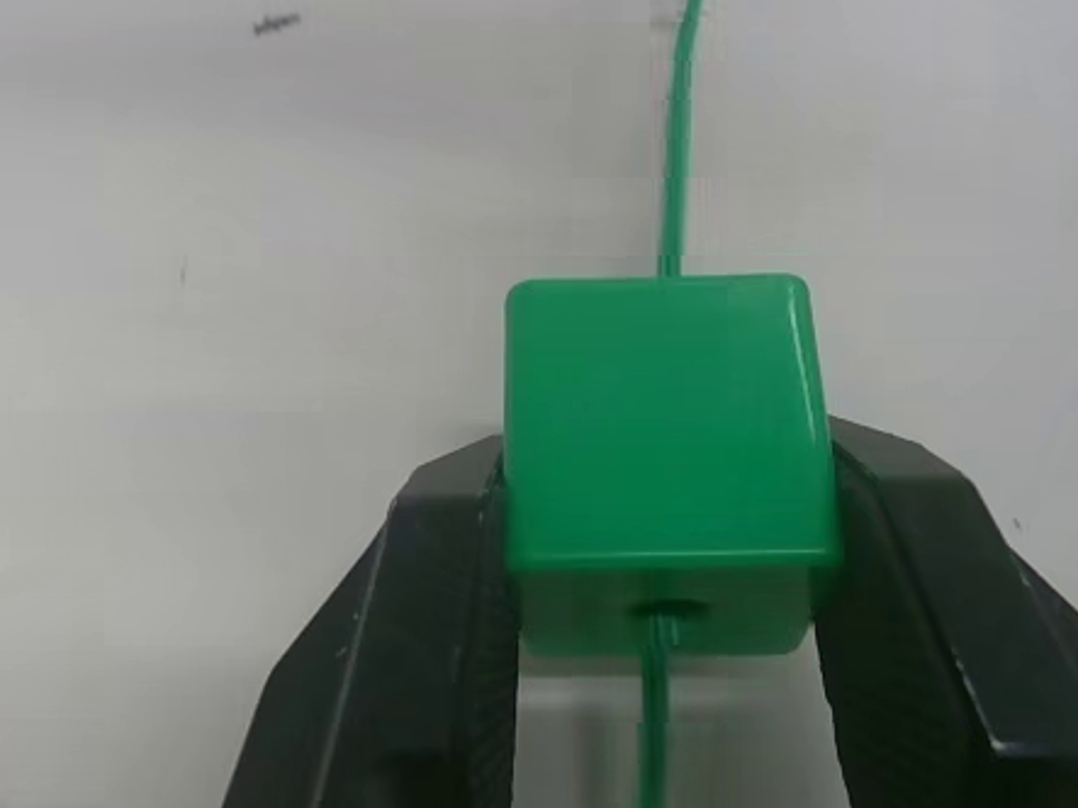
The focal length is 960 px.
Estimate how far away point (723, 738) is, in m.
0.10
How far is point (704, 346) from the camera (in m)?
0.09
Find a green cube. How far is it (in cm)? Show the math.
Pixel: (663, 446)
Edge pixels: (667, 280), (675, 608)
Size in pixels = √((675 − 667)² + (608 − 280)²) = 328 px
Actual size ≈ 3.0 cm
Depth = focal length × actual size / size in pixels = 960 × 3.0 / 328 = 8.8 cm
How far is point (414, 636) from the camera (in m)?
0.06
